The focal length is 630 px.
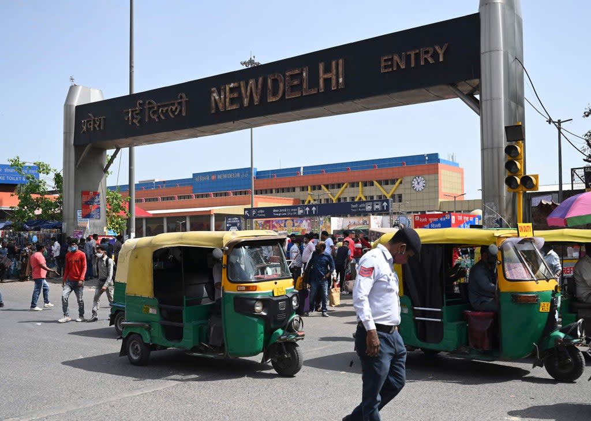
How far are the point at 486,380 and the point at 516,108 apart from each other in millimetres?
8904

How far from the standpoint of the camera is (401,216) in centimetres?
3142

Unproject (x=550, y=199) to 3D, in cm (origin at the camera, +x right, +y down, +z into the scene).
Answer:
(850, -37, 2112)

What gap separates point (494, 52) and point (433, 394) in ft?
32.8

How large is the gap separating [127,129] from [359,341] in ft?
67.7

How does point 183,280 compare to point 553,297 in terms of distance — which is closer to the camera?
point 553,297

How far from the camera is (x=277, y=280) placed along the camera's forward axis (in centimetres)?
886

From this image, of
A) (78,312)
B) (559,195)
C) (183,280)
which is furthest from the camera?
(559,195)

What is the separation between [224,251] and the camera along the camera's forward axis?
28.4 ft

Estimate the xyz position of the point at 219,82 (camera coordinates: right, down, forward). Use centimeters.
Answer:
(-258, -433, 2139)

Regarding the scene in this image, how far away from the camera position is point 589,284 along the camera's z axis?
9.28m

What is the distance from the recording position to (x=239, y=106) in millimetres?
20734

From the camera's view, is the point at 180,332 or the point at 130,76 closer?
the point at 180,332

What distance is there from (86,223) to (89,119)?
4240 mm

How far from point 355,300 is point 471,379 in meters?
3.85

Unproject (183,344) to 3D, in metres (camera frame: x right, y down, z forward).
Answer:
(-1.59, 1.90, 8.99)

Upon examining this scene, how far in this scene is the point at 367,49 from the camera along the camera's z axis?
695 inches

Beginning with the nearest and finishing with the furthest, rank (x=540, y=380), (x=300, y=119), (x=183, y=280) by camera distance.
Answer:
(x=540, y=380), (x=183, y=280), (x=300, y=119)

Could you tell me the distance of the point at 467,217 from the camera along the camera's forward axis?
26219 mm

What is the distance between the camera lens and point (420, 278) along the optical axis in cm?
897

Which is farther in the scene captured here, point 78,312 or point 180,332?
point 78,312

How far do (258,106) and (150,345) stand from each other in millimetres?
12082

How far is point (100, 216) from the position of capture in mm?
26469
